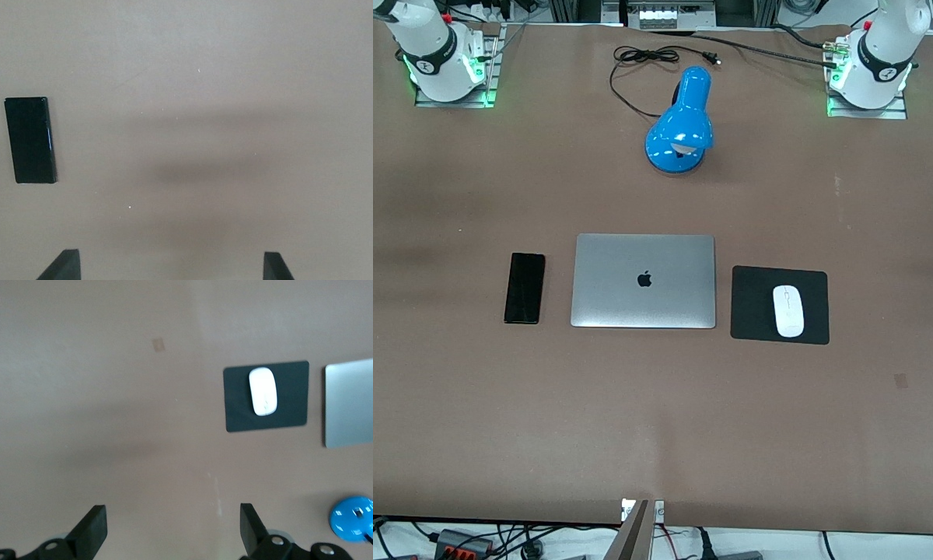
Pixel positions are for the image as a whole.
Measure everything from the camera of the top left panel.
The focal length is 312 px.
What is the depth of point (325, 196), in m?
0.591
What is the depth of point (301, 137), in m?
0.563
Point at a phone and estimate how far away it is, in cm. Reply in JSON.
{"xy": [30, 139], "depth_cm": 55.1}
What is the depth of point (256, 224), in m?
0.602
